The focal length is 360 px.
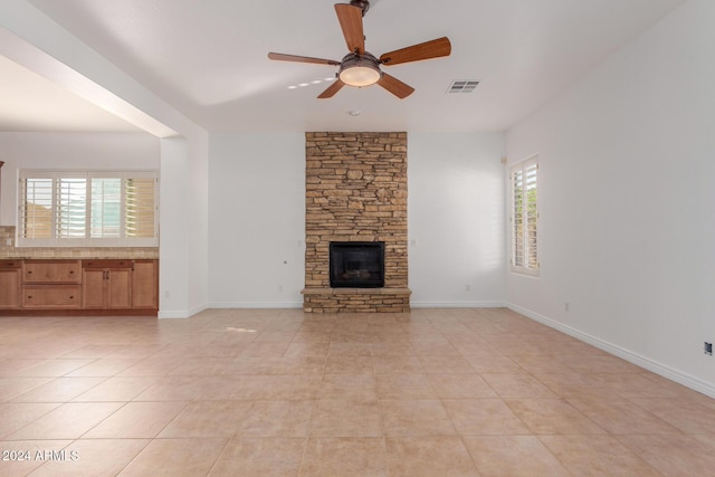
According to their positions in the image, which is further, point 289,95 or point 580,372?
point 289,95

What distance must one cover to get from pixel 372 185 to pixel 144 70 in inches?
144

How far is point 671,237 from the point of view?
10.0 ft

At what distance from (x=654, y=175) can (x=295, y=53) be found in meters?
3.57

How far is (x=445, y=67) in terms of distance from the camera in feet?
12.9

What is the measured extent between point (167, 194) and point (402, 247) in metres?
3.92

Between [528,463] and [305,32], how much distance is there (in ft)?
12.0

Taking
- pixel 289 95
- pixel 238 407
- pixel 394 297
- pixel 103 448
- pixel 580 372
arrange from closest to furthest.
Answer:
pixel 103 448, pixel 238 407, pixel 580 372, pixel 289 95, pixel 394 297

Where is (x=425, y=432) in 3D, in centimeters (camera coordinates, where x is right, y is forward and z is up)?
(42, 224, -120)

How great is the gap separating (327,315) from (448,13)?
14.3ft

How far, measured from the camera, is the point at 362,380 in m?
3.07

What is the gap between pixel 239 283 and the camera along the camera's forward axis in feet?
20.9

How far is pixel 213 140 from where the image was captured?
253 inches

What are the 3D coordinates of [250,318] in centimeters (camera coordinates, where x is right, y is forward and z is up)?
(-163, 554, -123)

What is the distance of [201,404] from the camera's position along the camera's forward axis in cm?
264

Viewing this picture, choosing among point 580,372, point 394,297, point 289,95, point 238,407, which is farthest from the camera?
point 394,297

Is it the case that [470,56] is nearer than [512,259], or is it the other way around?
[470,56]

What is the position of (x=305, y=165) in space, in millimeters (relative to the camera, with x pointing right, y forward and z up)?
(-921, 6406, 1287)

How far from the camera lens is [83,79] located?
3.51 m

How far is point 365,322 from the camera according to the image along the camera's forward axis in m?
5.29

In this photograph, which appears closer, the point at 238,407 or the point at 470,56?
the point at 238,407

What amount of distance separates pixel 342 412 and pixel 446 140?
5.23 m

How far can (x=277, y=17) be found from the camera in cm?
306
